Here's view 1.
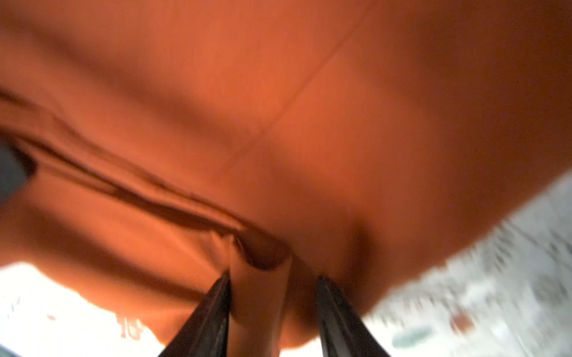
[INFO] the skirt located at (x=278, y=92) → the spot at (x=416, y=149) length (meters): 0.06
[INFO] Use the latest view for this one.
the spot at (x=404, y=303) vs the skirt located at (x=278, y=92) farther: spot at (x=404, y=303)
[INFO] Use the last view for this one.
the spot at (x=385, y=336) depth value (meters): 0.10
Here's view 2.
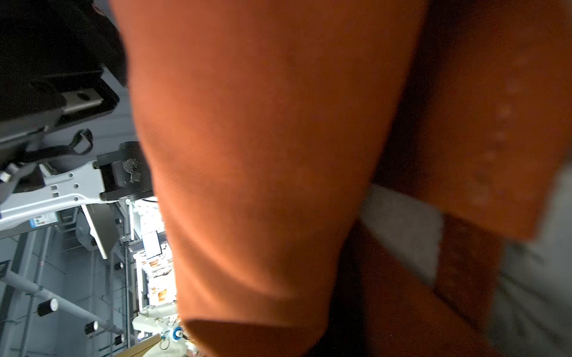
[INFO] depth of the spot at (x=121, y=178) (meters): 0.31
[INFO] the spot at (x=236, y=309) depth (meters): 0.06
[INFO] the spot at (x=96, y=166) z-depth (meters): 0.30
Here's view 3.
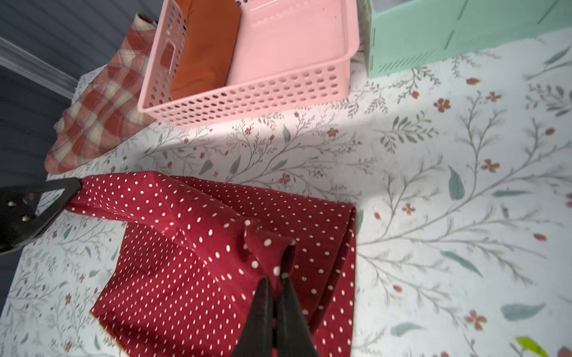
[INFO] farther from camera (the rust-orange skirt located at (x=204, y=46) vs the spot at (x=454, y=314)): rust-orange skirt located at (x=204, y=46)
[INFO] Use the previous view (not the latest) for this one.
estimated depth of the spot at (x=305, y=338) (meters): 0.06
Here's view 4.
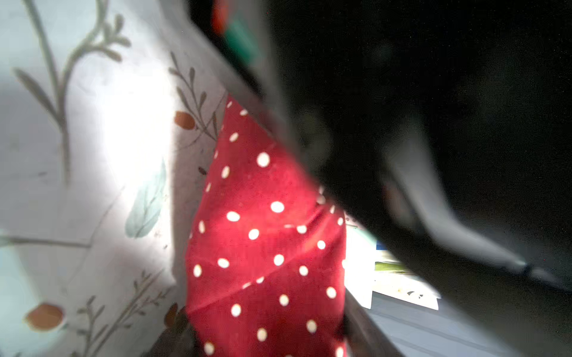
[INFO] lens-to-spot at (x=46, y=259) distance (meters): 0.05
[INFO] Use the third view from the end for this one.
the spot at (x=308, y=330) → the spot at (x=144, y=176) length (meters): 0.35
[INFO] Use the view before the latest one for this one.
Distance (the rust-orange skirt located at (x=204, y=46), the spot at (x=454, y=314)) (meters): 0.47
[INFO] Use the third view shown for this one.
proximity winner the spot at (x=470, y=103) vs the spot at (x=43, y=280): spot at (x=470, y=103)
